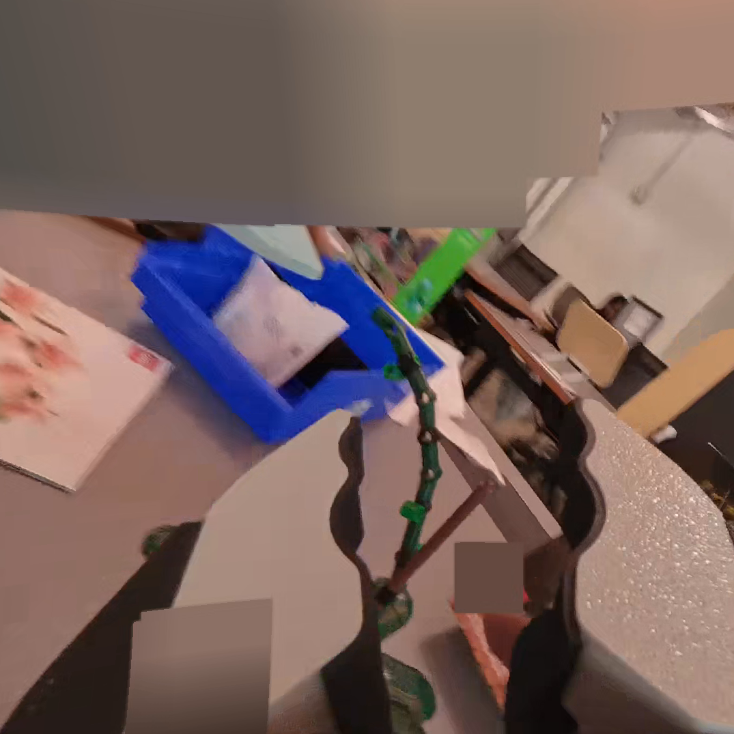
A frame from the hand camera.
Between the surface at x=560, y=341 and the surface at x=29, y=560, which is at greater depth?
surface at x=560, y=341
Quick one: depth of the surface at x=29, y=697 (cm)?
6.7
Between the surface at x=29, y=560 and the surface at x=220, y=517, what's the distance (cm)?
27.6
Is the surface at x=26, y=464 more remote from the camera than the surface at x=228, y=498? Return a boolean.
True
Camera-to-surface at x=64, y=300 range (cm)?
53.9
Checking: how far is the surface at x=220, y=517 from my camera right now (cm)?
9.4
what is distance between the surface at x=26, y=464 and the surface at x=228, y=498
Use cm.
31.9
